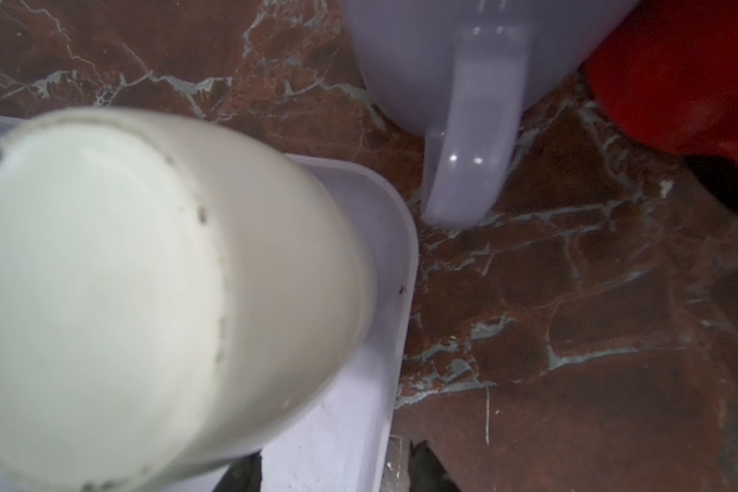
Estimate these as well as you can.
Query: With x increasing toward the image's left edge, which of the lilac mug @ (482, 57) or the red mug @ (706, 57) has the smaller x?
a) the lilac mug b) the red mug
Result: b
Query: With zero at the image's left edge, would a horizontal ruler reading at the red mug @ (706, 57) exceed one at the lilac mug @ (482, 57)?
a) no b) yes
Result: b
